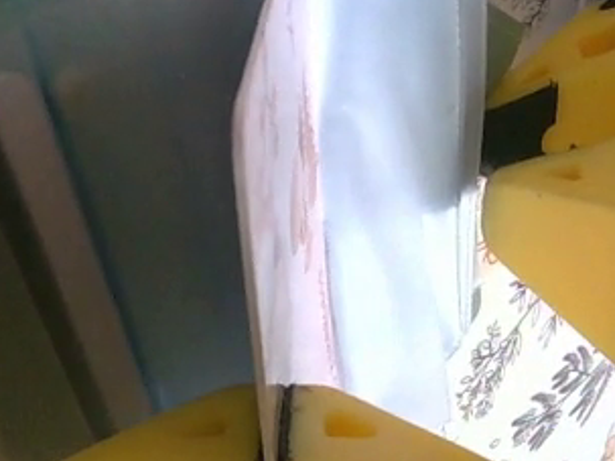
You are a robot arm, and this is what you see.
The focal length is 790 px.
The spot at (346, 29) vs the spot at (413, 455): how much deeper into the scene is the first? Report lengths in m. Roughly is fine. -> Around 0.04 m.
How far would I have to move to get from the spot at (364, 161) to the spot at (595, 195) in a straight line? Report lengths in m. Roughly is fine. -> Around 0.04 m.
Depth ordering question: the spot at (76, 246) in front of the spot at (364, 161) relative to the camera? Answer yes or no. -> Yes.
